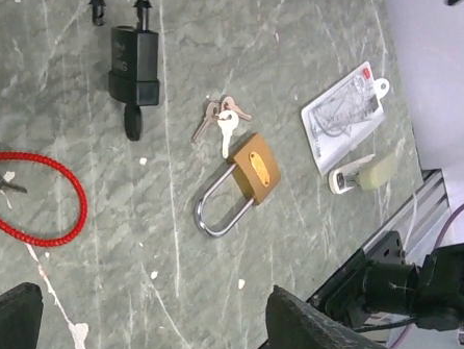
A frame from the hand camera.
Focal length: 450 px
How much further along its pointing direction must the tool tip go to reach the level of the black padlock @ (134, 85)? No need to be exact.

Looks like 8 inches.

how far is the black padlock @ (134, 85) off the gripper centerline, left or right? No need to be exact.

1 inch left or so.

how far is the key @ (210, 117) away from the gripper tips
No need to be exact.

It measures 12 inches.

